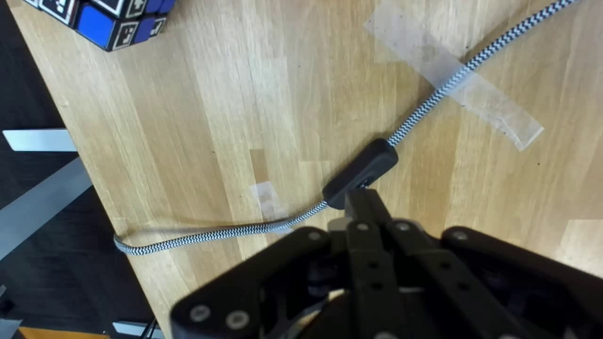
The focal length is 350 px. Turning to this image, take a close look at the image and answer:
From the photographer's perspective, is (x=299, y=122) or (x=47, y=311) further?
(x=47, y=311)

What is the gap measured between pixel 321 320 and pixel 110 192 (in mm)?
259

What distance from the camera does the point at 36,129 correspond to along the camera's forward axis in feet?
3.653

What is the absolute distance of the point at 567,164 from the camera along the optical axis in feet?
0.715

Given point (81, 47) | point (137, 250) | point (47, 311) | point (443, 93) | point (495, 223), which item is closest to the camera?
point (443, 93)

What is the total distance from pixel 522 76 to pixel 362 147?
0.098 m

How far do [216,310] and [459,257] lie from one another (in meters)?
0.077

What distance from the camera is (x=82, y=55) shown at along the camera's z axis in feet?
0.752

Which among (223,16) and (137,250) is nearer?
(223,16)

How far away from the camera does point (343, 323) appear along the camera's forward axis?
0.277 feet

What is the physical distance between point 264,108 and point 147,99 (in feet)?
0.268

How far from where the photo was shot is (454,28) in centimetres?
18.7

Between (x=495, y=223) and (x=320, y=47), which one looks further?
(x=495, y=223)

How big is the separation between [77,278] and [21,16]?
1.594 meters

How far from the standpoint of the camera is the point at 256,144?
0.242 meters

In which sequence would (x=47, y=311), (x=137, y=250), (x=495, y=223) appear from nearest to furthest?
(x=495, y=223) < (x=137, y=250) < (x=47, y=311)

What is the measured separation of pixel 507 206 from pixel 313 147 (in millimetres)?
140

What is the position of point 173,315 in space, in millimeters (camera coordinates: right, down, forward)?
(-31, 34, 82)

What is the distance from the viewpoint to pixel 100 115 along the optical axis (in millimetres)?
250

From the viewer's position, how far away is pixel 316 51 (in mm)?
204

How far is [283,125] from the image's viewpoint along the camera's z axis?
23.2 centimetres

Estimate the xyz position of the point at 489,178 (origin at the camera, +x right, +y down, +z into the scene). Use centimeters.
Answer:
(12.6, 0.5, 23.1)

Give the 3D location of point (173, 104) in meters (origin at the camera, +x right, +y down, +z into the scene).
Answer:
(-0.087, -0.045, 0.236)
